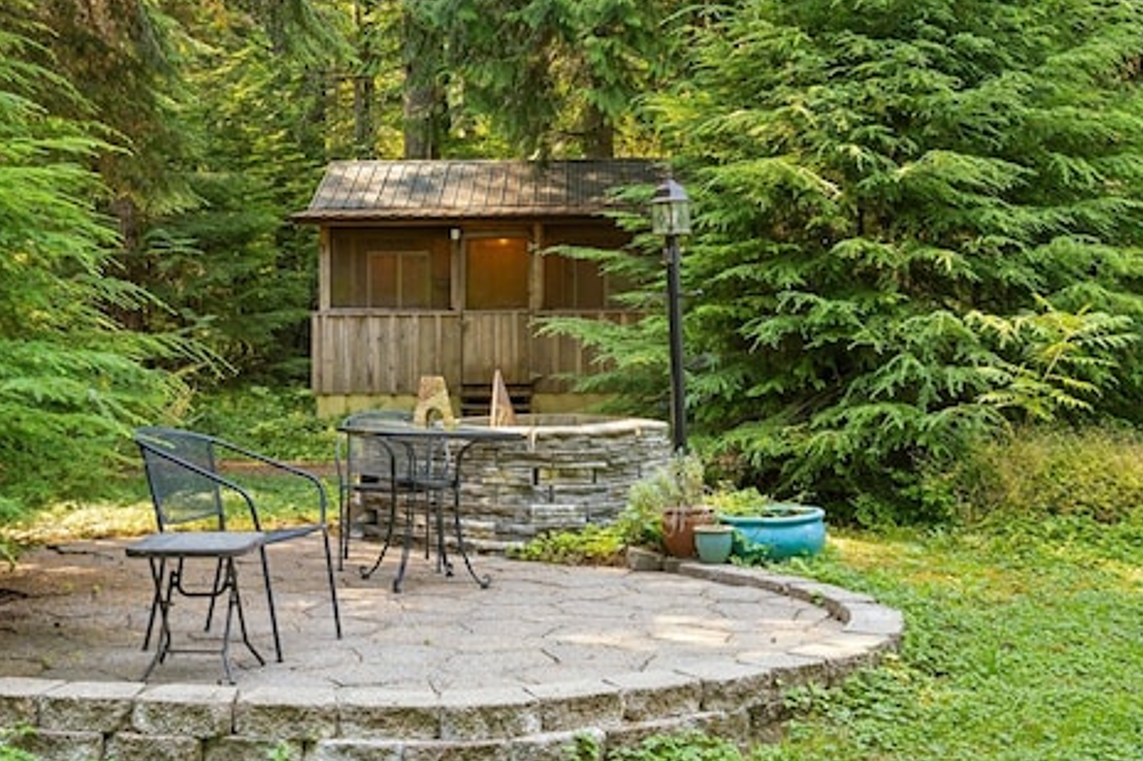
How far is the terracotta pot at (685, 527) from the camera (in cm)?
652.0
